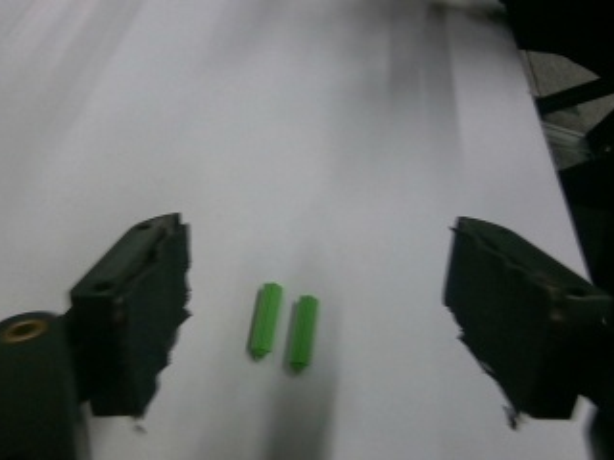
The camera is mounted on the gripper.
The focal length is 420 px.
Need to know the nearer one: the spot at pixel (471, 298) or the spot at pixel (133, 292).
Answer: the spot at pixel (133, 292)
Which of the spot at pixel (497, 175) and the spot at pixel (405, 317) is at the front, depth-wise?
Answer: the spot at pixel (405, 317)
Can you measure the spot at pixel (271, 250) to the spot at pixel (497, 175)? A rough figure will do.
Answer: 13 centimeters
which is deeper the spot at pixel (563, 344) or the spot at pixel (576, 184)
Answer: the spot at pixel (576, 184)
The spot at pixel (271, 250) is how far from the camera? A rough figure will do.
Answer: 16 centimeters
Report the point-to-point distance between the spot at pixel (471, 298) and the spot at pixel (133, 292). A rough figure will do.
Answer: 7 centimeters
